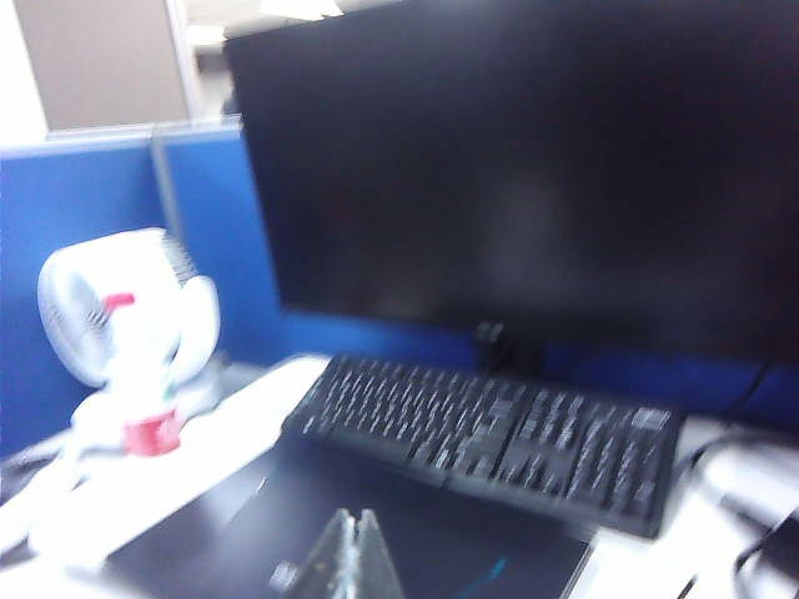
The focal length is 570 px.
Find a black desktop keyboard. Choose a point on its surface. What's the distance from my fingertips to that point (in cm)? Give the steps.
Where the fingertips would meet: pixel (353, 518), depth ≈ 9.6 cm
Black desktop keyboard: pixel (572, 454), depth ≈ 56.7 cm
Forward = object depth - fingertip depth = 56.7 - 9.6 = 47.1 cm
Right of the fingertips ≈ 17.4 cm
Down from the fingertips ≈ 11.9 cm
Distance = sqrt(forward^2 + right^2 + down^2) = sqrt(47.1^2 + 17.4^2 + 11.9^2) = 51.6 cm
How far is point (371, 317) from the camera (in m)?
0.70
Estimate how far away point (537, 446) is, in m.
0.59
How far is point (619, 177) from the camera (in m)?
0.50
